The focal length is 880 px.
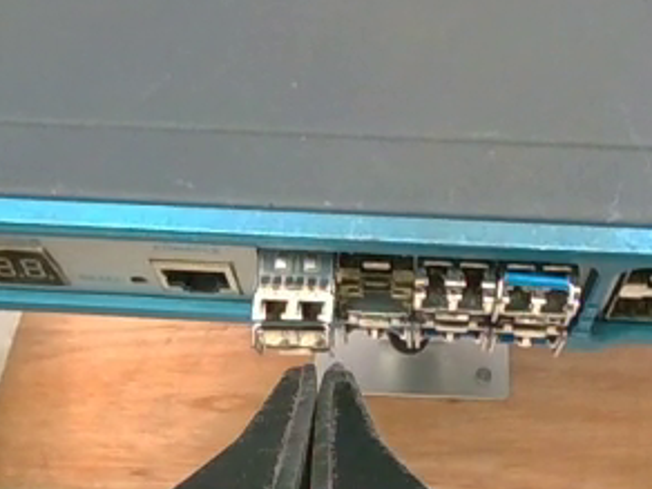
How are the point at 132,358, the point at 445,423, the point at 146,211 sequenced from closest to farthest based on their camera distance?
1. the point at 146,211
2. the point at 445,423
3. the point at 132,358

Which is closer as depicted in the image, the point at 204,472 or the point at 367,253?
the point at 204,472

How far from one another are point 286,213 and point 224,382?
1.062 ft

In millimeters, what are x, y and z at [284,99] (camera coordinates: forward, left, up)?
(160, 7, 26)

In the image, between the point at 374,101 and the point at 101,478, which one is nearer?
the point at 374,101

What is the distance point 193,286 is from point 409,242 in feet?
0.176

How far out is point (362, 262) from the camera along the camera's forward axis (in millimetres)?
161

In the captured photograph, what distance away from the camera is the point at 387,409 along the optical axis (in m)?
0.439

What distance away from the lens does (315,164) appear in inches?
5.99

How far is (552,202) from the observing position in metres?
0.145

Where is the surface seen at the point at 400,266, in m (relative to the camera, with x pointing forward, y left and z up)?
(0.160, -0.014, -0.004)

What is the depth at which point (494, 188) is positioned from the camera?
0.147m

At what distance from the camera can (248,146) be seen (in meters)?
0.155

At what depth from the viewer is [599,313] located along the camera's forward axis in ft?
0.560

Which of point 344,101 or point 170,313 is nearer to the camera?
point 344,101

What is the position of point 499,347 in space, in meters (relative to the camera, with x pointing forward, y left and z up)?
(0.449, -0.090, -0.053)

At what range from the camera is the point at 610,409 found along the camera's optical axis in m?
0.427

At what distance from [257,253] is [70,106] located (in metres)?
0.044

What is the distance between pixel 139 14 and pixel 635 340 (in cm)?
11.7

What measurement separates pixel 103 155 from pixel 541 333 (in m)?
0.085

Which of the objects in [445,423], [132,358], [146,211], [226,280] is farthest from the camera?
[132,358]

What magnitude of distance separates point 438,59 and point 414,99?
11 millimetres

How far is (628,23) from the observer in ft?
0.537
